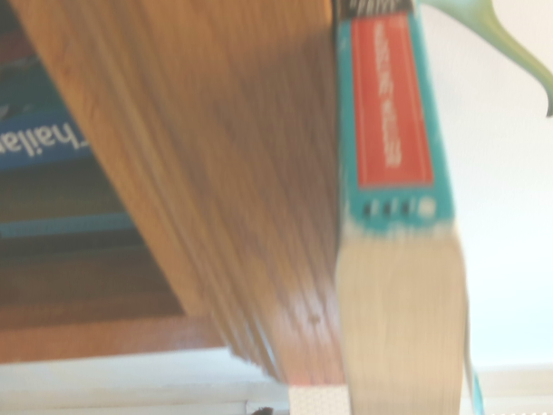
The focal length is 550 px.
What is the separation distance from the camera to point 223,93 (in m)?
0.175

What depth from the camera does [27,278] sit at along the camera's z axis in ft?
1.128

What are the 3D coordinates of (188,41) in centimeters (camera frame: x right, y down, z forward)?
(-2.6, -5.0, 16.4)

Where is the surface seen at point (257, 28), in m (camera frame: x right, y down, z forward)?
(-0.005, -0.052, 0.159)

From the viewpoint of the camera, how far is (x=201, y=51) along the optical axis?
166 mm

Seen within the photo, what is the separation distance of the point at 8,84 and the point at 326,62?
0.245 meters

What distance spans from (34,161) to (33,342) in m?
0.105

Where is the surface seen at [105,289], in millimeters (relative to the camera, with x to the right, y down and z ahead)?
(-100, 48, 324)

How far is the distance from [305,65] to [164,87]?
0.153 feet

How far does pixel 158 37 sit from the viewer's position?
165mm

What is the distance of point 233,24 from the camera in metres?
0.159

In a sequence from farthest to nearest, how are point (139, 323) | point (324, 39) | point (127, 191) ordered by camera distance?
point (139, 323)
point (127, 191)
point (324, 39)

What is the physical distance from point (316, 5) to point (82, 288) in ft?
0.787

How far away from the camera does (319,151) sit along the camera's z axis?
18.6 cm

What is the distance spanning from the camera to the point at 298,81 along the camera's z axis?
16.8 cm

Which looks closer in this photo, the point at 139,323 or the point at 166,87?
the point at 166,87

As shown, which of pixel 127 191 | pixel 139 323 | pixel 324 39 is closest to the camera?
pixel 324 39

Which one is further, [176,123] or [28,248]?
[28,248]

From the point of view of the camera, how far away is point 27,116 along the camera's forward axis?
0.303 metres

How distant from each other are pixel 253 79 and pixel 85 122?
6.9 cm

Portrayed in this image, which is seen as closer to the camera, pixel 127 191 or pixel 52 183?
pixel 127 191

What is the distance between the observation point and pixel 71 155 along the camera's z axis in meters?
0.319
